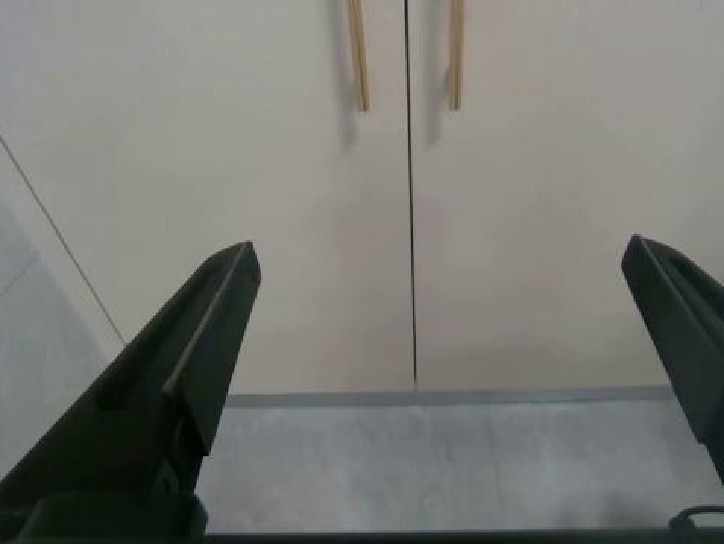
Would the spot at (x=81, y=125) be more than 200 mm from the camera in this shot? Yes.
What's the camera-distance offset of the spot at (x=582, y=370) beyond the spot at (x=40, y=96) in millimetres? 212
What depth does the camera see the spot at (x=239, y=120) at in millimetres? 434
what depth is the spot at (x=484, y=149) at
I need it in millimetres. 439
